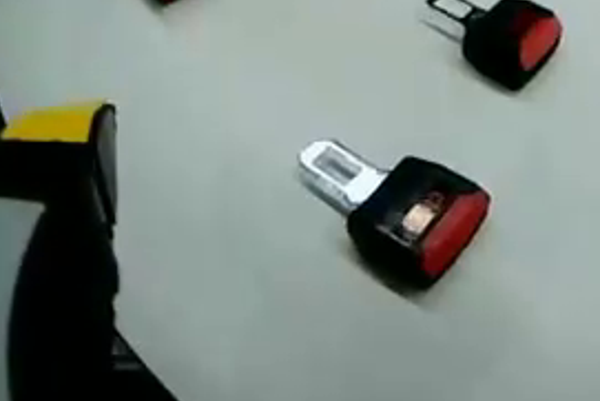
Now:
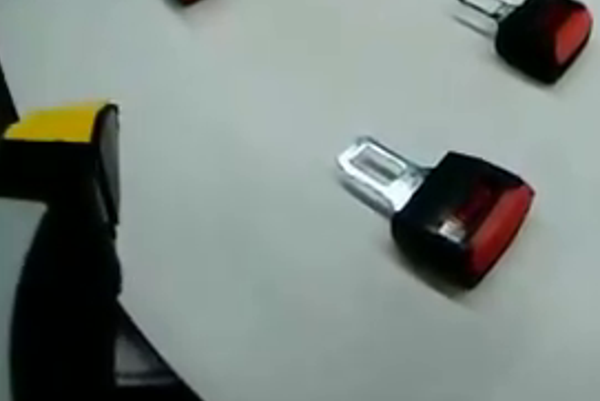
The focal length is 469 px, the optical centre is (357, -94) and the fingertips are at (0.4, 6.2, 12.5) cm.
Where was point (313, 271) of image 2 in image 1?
[273, 267]
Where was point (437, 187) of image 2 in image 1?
[391, 190]
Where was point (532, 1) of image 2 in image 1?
[501, 6]
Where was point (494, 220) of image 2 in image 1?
[447, 225]
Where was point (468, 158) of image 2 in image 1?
[424, 162]
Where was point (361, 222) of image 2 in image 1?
[320, 221]
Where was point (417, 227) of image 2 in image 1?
[370, 227]
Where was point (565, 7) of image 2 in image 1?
[533, 14]
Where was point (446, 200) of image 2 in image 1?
[399, 203]
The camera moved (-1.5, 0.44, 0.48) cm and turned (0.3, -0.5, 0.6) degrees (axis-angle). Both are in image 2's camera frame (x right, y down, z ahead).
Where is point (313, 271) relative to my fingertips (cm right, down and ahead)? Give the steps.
Same point in image 1: (273, 267)
Lens distortion: too large to triangulate
Depth ≈ 15.2 cm
Right of the camera ≈ -1.8 cm
Down from the camera ≈ 15.3 cm
From the fingertips = (right, down, depth) − fingertips = (-1.8, 15.3, 15.2) − (0.4, 6.2, 12.5) = (-2.2, 9.1, 2.7) cm
Between the fingers? no
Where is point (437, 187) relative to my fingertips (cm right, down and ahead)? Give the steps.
Same point in image 1: (391, 190)
Lens distortion: too large to triangulate
Depth ≈ 16.1 cm
Right of the camera ≈ 3.2 cm
Down from the camera ≈ 11.2 cm
From the fingertips = (right, down, depth) − fingertips = (3.2, 11.2, 16.1) − (0.4, 6.2, 12.5) = (2.8, 5.0, 3.6) cm
Between the fingers? no
